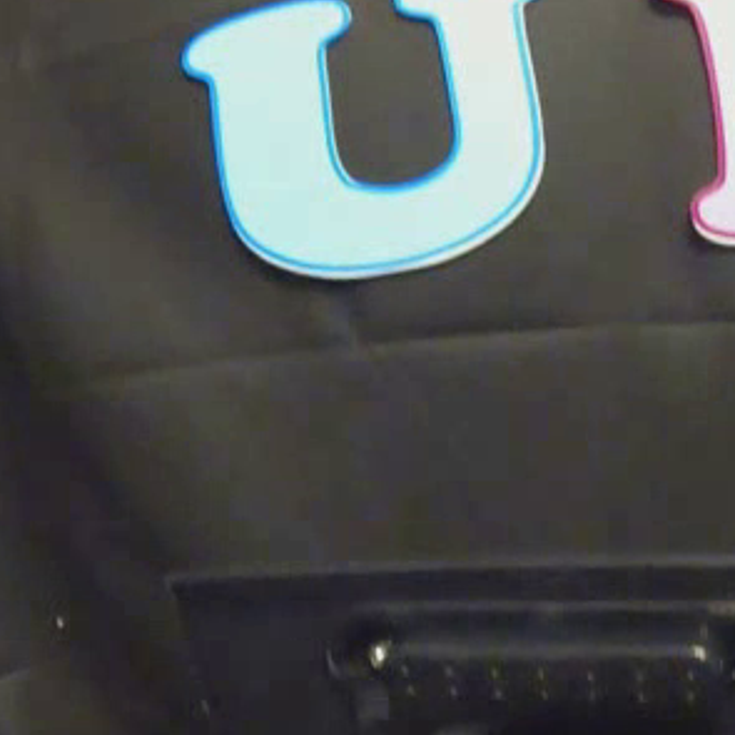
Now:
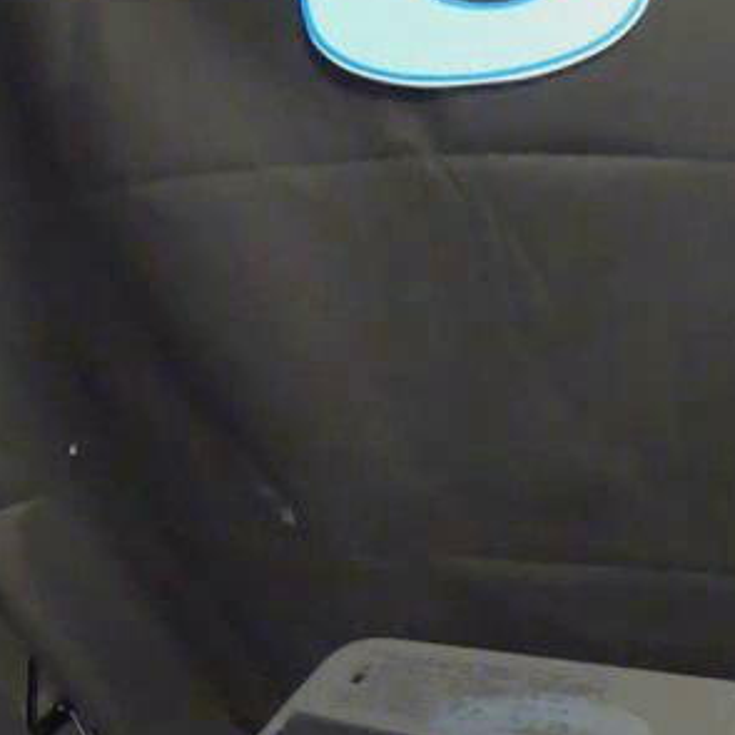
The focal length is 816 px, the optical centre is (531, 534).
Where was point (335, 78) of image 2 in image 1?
[262, 272]
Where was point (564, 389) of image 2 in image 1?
[502, 551]
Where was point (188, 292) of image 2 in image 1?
[150, 478]
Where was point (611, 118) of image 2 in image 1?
[519, 292]
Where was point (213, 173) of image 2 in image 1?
[160, 365]
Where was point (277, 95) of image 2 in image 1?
[212, 287]
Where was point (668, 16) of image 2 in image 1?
[562, 181]
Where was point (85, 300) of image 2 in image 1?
[56, 484]
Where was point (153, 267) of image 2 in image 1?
[115, 455]
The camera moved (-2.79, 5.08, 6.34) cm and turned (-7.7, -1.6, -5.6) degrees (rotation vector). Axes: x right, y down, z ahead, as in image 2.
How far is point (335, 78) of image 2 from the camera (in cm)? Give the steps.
Same point in image 1: (262, 272)
Lens distortion: too large to triangulate
Depth: about 53.0 cm
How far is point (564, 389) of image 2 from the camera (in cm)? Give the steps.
Same point in image 1: (502, 551)
Lens distortion: too large to triangulate
Depth: about 62.0 cm
